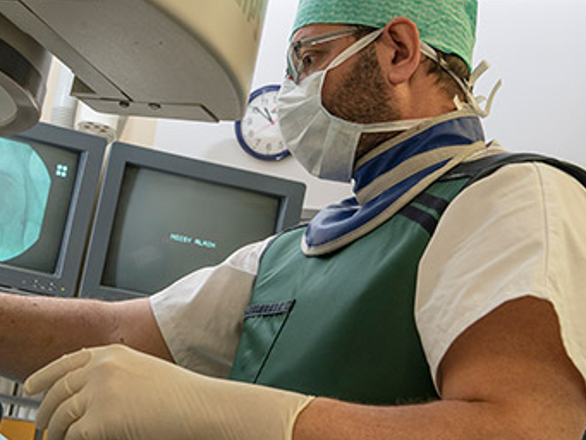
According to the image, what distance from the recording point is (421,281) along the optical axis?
122 centimetres

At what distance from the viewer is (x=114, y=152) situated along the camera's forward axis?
3268 mm

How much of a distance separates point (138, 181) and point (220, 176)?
11.7 inches

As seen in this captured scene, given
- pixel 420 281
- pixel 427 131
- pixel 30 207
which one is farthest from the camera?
pixel 30 207

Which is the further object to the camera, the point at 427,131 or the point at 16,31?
the point at 427,131

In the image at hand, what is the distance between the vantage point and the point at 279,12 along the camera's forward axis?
14.9 feet

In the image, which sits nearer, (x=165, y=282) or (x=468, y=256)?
(x=468, y=256)

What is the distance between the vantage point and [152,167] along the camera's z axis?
10.8 ft

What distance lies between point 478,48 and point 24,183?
2158 millimetres

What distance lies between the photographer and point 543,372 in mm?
1044

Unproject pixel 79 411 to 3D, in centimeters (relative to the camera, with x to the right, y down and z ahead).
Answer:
(-24, 22, 105)

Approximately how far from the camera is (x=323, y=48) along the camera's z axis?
1.57m

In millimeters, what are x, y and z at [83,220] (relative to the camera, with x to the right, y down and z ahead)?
(-727, 4, 3192)

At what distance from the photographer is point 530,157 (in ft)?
4.13

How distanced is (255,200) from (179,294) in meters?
1.80

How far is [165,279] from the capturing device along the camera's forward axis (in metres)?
3.30

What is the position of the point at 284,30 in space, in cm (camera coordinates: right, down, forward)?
(-4, -92, 450)

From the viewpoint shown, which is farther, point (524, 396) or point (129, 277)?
point (129, 277)

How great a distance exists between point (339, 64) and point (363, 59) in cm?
4

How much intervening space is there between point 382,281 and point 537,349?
266mm

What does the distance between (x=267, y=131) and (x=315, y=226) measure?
2.75m

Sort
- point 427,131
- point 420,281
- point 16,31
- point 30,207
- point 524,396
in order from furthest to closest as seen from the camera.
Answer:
point 30,207 → point 427,131 → point 420,281 → point 524,396 → point 16,31

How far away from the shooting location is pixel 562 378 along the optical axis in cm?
105
